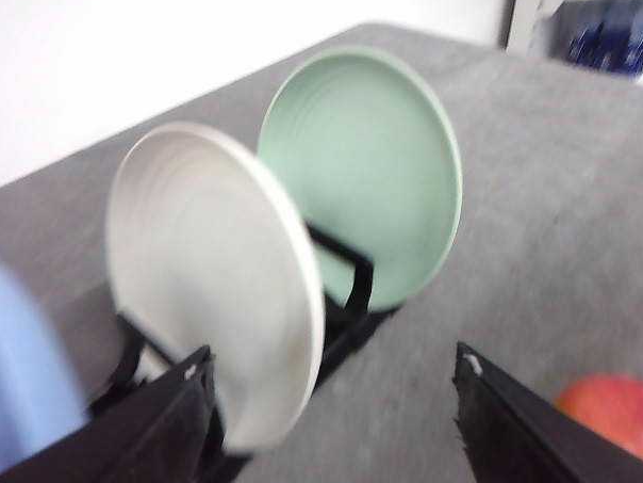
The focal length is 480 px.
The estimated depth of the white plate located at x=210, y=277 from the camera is 34.0 cm.
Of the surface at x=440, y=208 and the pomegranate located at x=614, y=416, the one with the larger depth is the surface at x=440, y=208.
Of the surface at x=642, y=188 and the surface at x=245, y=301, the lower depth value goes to the surface at x=245, y=301.
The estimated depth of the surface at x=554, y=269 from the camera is 45.2 cm.
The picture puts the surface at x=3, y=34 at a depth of 53.5 cm.
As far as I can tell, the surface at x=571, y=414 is 28.4 cm from the camera.
